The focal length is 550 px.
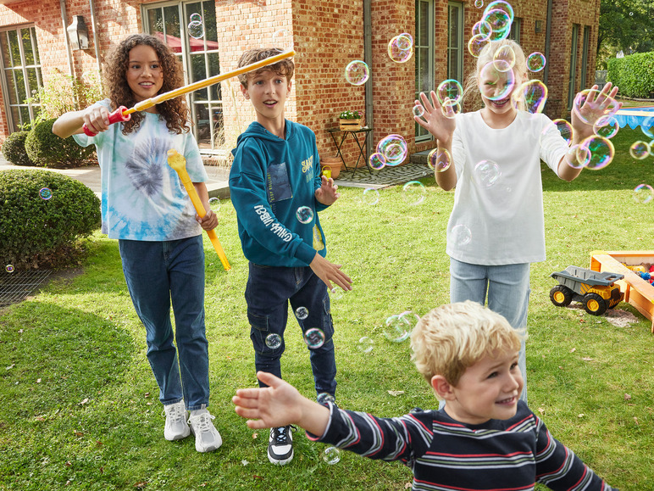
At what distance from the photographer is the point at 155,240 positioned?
2.63m

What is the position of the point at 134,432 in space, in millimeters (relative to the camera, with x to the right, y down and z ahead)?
(-1040, 1010, 2979)

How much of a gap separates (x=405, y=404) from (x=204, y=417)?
3.62 feet

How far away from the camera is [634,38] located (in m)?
37.9

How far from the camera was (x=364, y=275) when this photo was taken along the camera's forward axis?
5.16 m

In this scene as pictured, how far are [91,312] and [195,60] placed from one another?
24.2ft

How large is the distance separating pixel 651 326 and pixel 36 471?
13.1 ft

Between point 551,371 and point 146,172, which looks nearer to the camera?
point 146,172

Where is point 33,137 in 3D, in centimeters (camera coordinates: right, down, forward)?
(-584, -214, 1099)

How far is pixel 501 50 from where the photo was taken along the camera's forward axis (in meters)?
2.28

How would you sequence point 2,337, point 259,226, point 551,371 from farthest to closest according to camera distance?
point 2,337 > point 551,371 > point 259,226

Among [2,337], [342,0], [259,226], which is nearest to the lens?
[259,226]

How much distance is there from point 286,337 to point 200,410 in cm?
124

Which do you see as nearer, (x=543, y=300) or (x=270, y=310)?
(x=270, y=310)

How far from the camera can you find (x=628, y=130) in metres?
16.9

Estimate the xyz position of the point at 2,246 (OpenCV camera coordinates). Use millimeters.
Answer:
(-3093, 8, 5270)

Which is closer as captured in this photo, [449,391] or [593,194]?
[449,391]

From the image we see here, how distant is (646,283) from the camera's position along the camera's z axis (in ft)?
13.7

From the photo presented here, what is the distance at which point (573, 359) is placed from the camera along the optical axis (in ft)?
11.8

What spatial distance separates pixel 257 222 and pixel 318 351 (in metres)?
0.78

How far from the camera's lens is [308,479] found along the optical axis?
2584mm

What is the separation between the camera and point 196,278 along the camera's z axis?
2.76m

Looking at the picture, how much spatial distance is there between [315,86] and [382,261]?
192 inches
